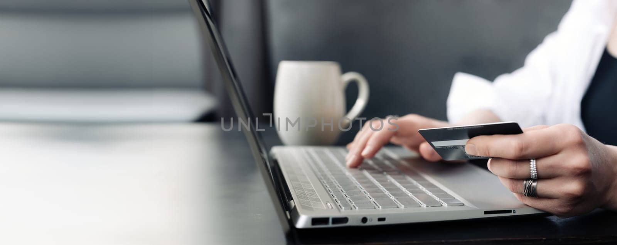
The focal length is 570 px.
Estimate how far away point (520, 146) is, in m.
0.445
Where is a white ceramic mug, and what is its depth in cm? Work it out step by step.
Pixel: (314, 102)
Endpoints: (274, 121), (366, 79)
Apparent span = sqrt((366 - 274)**2 + (121 - 79)**2) = 101 px
Actual span ~ 14.6 cm
Distance = focal length * actual span / apparent span = 570 * 14.6 / 101 = 82.4 cm
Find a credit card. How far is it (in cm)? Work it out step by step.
Pixel: (461, 136)
Endpoints: (426, 141), (520, 127)
Apparent span = sqrt((520 - 426)**2 + (141 - 127)**2) = 95 px
Actual span ~ 7.6 cm
Distance = focal length * actual span / apparent span = 570 * 7.6 / 95 = 45.6 cm
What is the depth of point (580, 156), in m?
0.457
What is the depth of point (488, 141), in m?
0.451
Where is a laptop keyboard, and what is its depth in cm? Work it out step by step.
Pixel: (376, 183)
Endpoints: (313, 166), (462, 203)
Apparent span = sqrt((462 - 313)**2 + (203 - 166)**2) = 154 px
Actual span ~ 14.3 cm
Distance = focal length * actual span / apparent span = 570 * 14.3 / 154 = 52.9 cm
